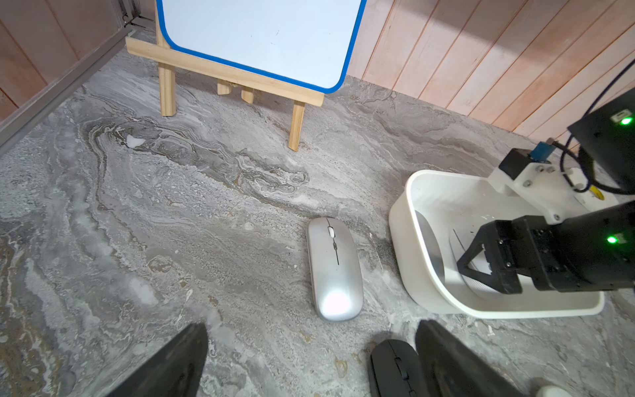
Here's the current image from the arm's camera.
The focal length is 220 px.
Q1. How far ahead, along the approach direction, is the outer silver mouse seen at (336,272) from the gripper fingers?
A. 17.4 centimeters B. 11.4 centimeters
A1. B

Q2. How far ahead, along the approach direction, is the whiteboard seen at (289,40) from the gripper fingers?
A. 11.7 centimeters B. 23.5 centimeters C. 5.8 centimeters D. 47.2 centimeters
A2. B

Q3. How far ahead, along the approach direction, is the black mouse seen at (395,373) from the gripper fingers?
A. 10.3 centimeters B. 1.4 centimeters C. 5.3 centimeters D. 2.7 centimeters
A3. C

Q4. How far should you strafe to line up with the black mouse seen at (395,373)?
A. right: 7.6 centimeters B. left: 7.6 centimeters
A4. A

Q5. left or right for the outer silver mouse seen at (336,272)
A. right B. left
A5. A

Q6. Tell me whether the whiteboard is left or right of the end effector.
A. right B. left
A6. B

